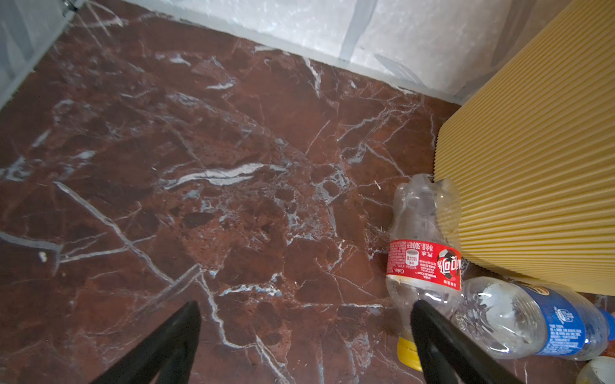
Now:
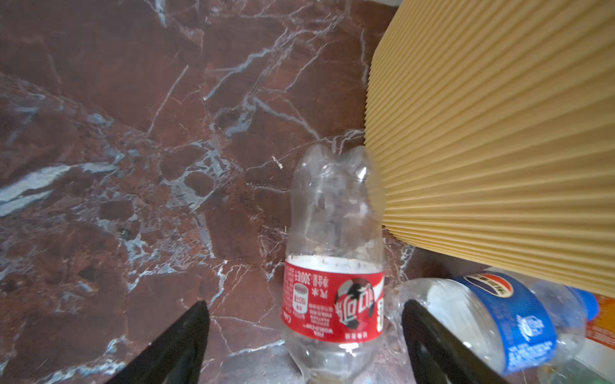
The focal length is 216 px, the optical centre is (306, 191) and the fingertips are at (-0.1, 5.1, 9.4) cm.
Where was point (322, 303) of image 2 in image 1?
[429, 260]
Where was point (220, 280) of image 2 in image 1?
[340, 252]
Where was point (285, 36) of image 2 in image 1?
[384, 112]
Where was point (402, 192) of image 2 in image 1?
[469, 211]
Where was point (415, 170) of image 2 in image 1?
[480, 197]
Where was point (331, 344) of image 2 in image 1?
[434, 286]
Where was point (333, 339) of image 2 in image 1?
[436, 281]
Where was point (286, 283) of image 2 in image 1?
[397, 252]
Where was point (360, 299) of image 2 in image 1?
[451, 262]
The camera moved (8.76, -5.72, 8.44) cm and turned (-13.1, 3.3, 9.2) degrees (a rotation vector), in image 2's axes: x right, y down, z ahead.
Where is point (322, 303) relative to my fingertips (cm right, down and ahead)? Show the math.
Match in image 1: (429, 260)
Lens distortion: small
With the camera's turn undone = (429, 260) rotated by (13.1, -3.3, -9.2) degrees = (414, 189)
Parallax in y = 189 - 303 = -114 px
Pixels from centre = 189 - 191 = -2 px
Depth = (focal length * move down - pixels from centre * move ahead) / parallax = (216 * (-5.72) - (-2) * 8.44) / (-114) = (-1235.52 - (-16.88)) / (-114) = -1218.64 / (-114) = 10.7 cm
Right of the camera ~ 0.8 cm
Down from the camera ~ 5.2 cm
Offset = (right, down, depth) - fingertips = (0.8, 5.2, 10.7) - (-0.1, 5.1, 9.4) = (0.9, 0.1, 1.3) cm
Between the fingers? maybe
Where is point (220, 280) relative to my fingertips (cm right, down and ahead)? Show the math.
Match in image 1: (340, 252)
Lens distortion: small
With the camera's turn undone = (340, 252) rotated by (13.1, -3.3, -9.2) degrees = (331, 196)
Parallax in x = 331 - 220 = 111 px
Pixels from centre = 331 - 306 = 25 px
Depth = (focal length * move right - pixels from centre * move ahead) / parallax = (216 * 8.76 - 25 * 8.44) / 111 = (1892.16 - 211) / 111 = 1681.16 / 111 = 15.1 cm
Right of the camera ~ -6.0 cm
Down from the camera ~ 5.9 cm
Offset = (right, down, depth) - fingertips = (-6.0, 5.9, 15.1) - (-0.1, 5.1, 9.4) = (-5.9, 0.8, 5.7) cm
Between the fingers? no
